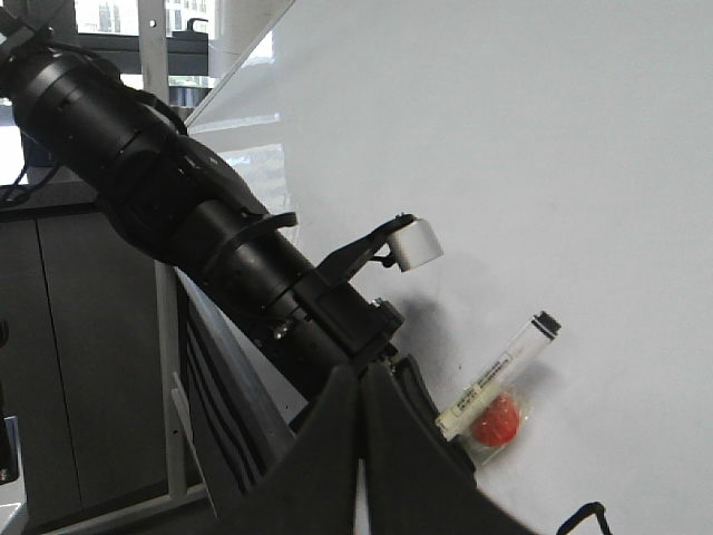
Operator: What is the distance between the camera and the spot at pixel (124, 100)?
Robot: Around 303 millimetres.
Operator: What is the true 3D distance from the spot at pixel (124, 100) to the spot at pixel (47, 333)?
Robot: Around 807 millimetres.
Operator: Depth reading at the spot at pixel (681, 487)?
Robot: Around 243 millimetres.
Operator: Would the spot at pixel (469, 235) be more than 280 millimetres from the camera in this shot?
Robot: Yes.
Operator: What is the depth value of the spot at pixel (661, 251)?
Robot: Around 299 millimetres.
Operator: The spot at pixel (47, 333) and the spot at pixel (152, 26): which one is nearer to the camera?
Robot: The spot at pixel (152, 26).
Operator: What's the depth of the spot at pixel (106, 322) in this frame?
Robot: Around 1006 millimetres.
Operator: If you stretched a string from the spot at pixel (152, 26) straight to the spot at pixel (469, 235), how long would it be?
Robot: Around 660 millimetres.
